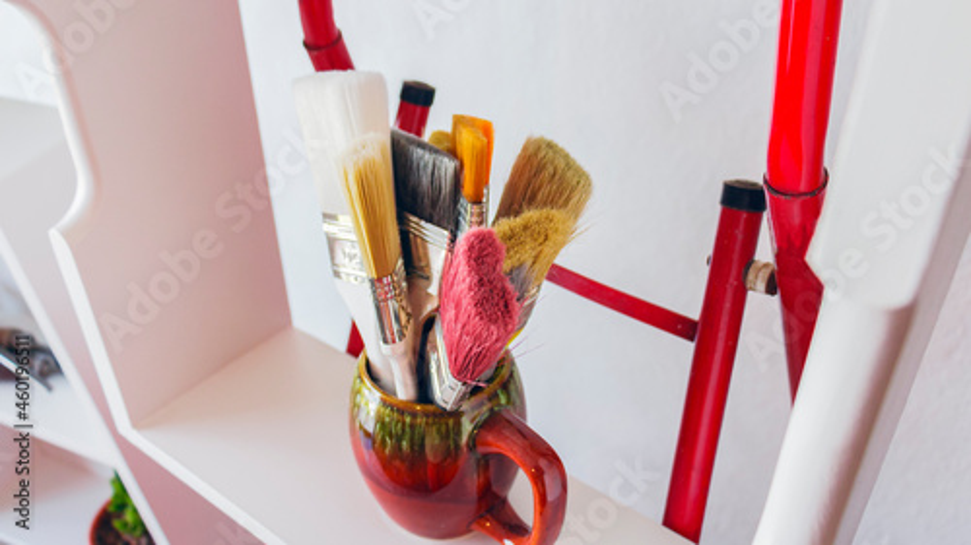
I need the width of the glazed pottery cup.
121 mm.

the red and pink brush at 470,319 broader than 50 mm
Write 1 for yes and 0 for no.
0

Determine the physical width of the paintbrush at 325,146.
44 mm.

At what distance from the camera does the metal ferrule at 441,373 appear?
520 mm.

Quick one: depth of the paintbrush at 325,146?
521 mm.

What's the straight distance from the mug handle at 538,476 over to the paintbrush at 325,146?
197 mm.

